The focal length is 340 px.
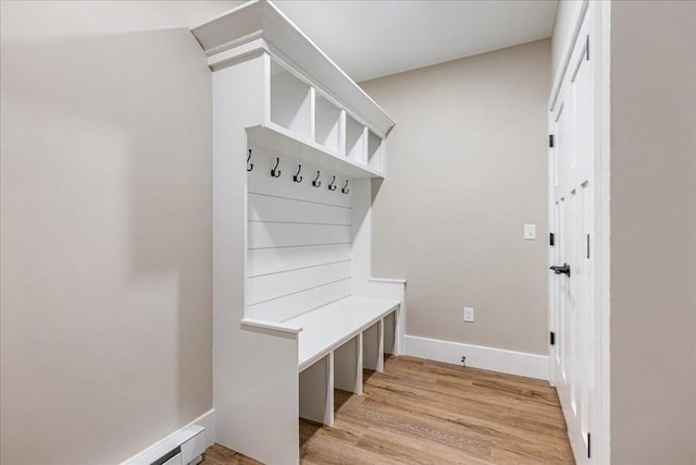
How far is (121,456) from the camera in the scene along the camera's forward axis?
139 centimetres

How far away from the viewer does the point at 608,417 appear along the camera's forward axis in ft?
3.19

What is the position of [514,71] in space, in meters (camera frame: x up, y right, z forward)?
(1.24, 1.29, 2.62)

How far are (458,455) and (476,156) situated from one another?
2098 millimetres

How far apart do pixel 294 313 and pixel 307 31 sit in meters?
1.99

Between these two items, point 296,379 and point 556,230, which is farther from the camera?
point 556,230

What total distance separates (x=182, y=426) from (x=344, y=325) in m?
1.05

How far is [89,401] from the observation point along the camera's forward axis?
129 centimetres

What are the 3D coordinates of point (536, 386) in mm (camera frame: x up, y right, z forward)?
(-1101, 1355, 2439)

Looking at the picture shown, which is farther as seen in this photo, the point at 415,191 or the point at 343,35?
the point at 415,191

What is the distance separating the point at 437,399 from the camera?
2.25m

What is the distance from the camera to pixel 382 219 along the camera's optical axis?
3131 mm

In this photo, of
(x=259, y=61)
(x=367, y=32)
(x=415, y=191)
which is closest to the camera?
(x=259, y=61)

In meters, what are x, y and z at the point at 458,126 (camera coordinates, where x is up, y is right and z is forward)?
(0.88, 0.92, 2.83)

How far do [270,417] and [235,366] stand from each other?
31cm

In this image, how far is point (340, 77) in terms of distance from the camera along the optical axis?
2.13m

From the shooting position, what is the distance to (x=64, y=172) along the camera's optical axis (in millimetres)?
1219

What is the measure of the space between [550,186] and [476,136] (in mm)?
690

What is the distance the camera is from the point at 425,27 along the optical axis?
2.38 metres

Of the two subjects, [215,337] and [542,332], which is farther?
[542,332]

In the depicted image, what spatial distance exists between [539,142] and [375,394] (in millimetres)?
2190

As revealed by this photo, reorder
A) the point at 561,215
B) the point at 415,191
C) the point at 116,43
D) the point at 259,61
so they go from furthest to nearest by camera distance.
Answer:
the point at 415,191, the point at 561,215, the point at 259,61, the point at 116,43

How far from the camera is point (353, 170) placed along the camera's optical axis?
2.72 m
